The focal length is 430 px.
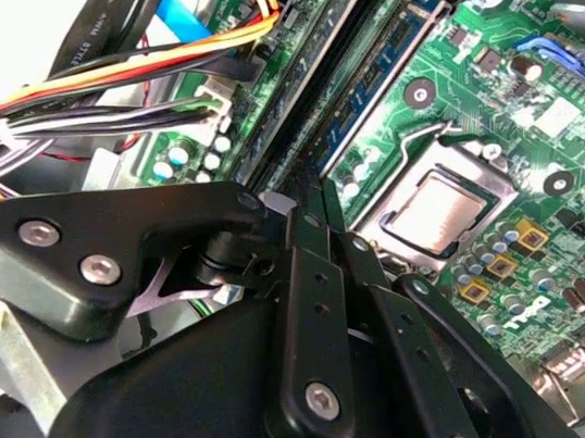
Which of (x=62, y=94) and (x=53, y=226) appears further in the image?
(x=62, y=94)

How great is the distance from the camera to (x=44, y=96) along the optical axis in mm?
110

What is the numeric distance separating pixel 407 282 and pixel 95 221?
0.282 ft

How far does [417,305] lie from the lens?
0.385 ft

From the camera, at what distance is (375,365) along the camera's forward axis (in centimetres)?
9.0

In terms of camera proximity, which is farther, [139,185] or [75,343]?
[139,185]

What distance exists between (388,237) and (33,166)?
0.167m

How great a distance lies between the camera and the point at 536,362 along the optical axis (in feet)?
0.809

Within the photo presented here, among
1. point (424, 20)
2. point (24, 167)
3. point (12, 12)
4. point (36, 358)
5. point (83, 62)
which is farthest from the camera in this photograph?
point (24, 167)

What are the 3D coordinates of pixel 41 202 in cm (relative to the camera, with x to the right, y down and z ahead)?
(-4.8, -0.3, 8.0)

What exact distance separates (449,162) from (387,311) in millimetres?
98

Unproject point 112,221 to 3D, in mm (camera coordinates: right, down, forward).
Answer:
(-36, 0, 85)

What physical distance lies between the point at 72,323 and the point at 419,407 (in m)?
0.060

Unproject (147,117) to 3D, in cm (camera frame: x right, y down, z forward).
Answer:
(-4.3, -3.0, 12.5)

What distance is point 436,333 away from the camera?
113 millimetres

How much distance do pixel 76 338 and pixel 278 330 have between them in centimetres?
3.5

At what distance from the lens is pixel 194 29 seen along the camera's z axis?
0.116 metres

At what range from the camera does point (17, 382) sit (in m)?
0.070

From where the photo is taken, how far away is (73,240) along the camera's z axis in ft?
0.249

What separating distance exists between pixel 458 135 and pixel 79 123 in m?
0.137

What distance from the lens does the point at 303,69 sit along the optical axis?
146 millimetres

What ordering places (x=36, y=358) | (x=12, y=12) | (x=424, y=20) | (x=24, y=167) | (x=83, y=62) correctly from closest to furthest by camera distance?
1. (x=36, y=358)
2. (x=83, y=62)
3. (x=424, y=20)
4. (x=12, y=12)
5. (x=24, y=167)

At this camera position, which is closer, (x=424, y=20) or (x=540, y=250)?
(x=424, y=20)
